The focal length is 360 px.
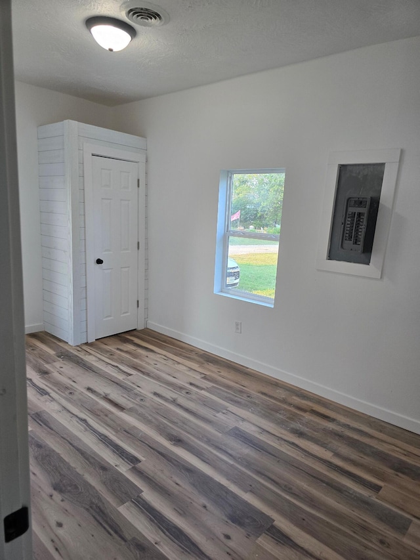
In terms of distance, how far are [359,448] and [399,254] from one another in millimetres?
1394

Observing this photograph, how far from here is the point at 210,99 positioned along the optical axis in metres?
3.60

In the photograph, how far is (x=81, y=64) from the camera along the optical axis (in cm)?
320

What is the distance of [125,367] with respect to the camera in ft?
11.5

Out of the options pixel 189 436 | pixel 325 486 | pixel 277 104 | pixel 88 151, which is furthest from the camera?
pixel 88 151

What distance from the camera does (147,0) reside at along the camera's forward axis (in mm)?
2154

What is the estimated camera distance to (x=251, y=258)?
3678 millimetres

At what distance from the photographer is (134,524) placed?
1.79m

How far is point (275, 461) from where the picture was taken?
2.30m

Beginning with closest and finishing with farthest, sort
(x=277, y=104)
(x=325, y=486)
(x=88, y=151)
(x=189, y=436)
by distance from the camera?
(x=325, y=486) < (x=189, y=436) < (x=277, y=104) < (x=88, y=151)

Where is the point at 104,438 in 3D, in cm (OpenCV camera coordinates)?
(-71, 107, 243)

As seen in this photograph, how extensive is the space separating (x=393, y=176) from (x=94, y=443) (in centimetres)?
277

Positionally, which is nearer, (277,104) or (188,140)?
(277,104)

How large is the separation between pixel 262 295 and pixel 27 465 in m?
3.15

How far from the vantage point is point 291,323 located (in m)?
3.27

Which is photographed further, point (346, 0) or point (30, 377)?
point (30, 377)

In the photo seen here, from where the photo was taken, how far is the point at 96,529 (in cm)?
175

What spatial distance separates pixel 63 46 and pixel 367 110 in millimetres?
2396

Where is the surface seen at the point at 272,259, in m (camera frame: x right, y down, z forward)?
(0.61, -0.20, 3.48)

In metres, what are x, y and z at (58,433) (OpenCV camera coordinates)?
(-1.03, 1.05, 2.46)

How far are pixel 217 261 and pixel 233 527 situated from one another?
2.47 m

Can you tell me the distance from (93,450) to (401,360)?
227cm
